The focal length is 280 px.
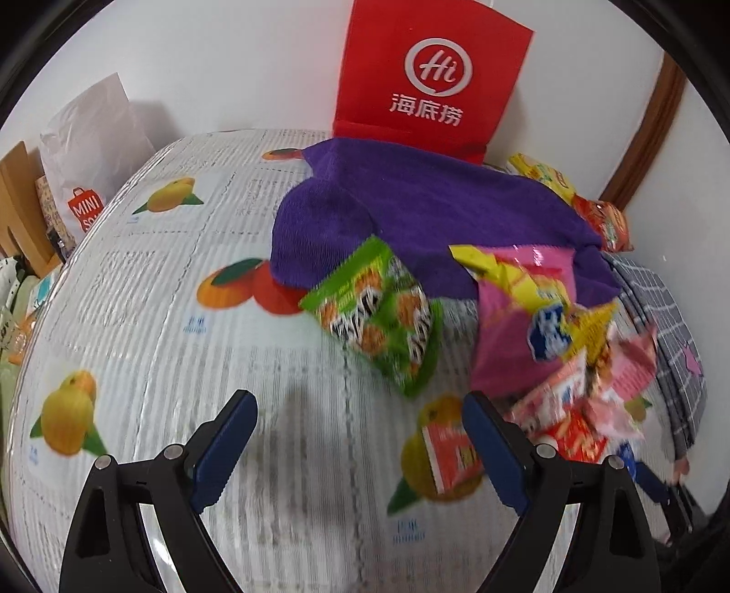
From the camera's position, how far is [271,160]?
0.303 m

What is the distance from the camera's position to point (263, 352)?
156 millimetres

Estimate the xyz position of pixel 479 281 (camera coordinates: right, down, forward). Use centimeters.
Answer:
(8.0, -2.3, 17.3)

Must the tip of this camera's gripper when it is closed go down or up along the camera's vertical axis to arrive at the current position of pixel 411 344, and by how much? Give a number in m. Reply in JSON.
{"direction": "up", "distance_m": 0.020}

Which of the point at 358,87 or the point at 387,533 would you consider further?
the point at 358,87

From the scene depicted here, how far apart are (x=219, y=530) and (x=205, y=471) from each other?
7.1cm

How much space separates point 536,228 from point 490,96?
0.190m

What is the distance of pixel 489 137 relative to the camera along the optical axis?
0.310 metres

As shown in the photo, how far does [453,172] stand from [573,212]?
0.622 feet

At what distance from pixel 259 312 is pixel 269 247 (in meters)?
0.063

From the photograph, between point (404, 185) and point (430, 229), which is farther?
point (404, 185)

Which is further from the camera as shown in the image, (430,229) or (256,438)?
(430,229)

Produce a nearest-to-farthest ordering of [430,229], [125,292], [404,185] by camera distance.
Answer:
[125,292] → [430,229] → [404,185]

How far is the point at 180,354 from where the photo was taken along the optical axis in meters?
0.145

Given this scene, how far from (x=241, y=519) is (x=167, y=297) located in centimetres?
15.2

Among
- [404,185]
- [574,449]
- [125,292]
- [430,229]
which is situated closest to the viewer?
[574,449]

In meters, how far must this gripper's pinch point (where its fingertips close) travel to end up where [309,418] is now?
0.033

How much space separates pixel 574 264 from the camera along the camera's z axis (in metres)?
0.277

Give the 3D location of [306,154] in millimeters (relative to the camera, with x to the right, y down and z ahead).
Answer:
(-63, -195, 292)

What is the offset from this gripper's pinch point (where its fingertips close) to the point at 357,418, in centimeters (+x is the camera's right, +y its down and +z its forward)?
(0.0, 2.0, 1.3)

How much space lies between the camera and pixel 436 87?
0.819 ft

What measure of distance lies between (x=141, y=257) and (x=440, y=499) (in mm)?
277

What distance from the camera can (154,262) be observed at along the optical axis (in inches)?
7.14

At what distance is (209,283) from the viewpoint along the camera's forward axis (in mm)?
179

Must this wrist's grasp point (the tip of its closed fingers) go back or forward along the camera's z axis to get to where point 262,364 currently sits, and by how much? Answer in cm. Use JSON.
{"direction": "forward", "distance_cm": 2.1}

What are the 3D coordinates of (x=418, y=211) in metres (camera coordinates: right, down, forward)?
(0.060, -0.106, 0.265)

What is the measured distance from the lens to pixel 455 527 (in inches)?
4.33
